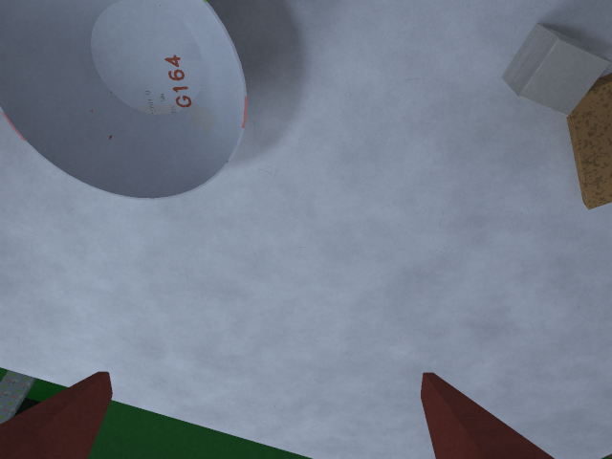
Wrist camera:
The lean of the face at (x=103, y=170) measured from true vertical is 28 deg.
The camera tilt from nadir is 38 deg.
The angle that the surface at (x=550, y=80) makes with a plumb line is 90 deg.
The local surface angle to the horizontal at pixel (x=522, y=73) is 90 deg.
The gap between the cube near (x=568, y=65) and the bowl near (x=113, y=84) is 160 mm.
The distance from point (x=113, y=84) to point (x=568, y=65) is 288 mm.
